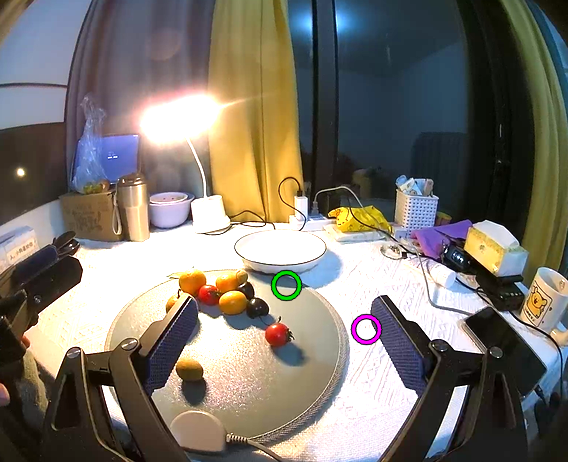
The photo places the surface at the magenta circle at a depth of 10.2 inches.
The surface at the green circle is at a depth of 14.0 inches.
